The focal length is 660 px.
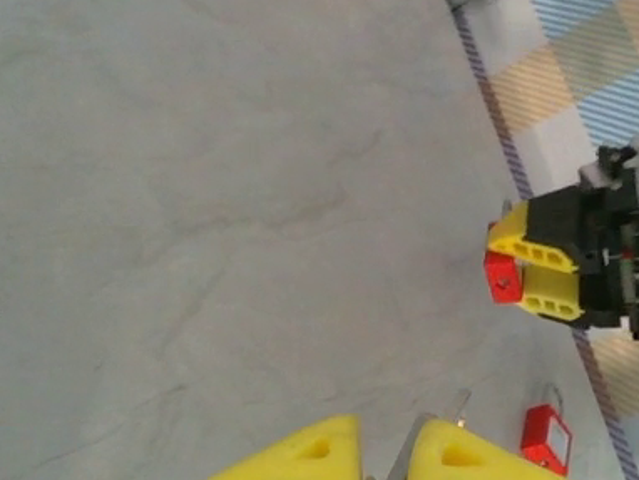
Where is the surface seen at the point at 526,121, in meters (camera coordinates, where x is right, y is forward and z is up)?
(0.255, 0.785, 0.146)

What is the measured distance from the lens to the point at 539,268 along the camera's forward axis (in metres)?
0.45

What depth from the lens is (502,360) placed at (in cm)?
53.2

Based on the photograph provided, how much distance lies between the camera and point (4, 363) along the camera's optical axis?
0.849 feet

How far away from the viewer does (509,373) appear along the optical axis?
532 mm

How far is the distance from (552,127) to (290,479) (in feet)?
2.49

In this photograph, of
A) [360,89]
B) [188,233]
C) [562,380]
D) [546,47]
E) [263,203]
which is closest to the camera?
[188,233]

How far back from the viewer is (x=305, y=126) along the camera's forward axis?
45.9cm

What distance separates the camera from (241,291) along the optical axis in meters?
0.36

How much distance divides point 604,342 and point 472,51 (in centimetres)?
39.9

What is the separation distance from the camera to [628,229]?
15.10 inches

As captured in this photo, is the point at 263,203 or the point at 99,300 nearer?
the point at 99,300

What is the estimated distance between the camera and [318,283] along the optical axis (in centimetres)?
40.6

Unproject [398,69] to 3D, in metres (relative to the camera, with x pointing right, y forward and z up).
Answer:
(0.074, 0.603, 0.159)

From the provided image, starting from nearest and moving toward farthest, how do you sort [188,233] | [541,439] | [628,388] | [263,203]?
[188,233]
[263,203]
[541,439]
[628,388]

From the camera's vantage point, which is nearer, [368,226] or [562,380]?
[368,226]

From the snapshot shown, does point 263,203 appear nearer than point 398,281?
Yes

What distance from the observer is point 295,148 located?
0.44 meters

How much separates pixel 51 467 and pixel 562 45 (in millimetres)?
710

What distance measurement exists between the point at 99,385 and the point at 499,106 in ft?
2.16

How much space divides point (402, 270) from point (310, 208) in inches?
3.62

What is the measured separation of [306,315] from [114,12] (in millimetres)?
201

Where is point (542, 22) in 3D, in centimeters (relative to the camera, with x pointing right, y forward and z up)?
(27.4, 77.4, 26.7)
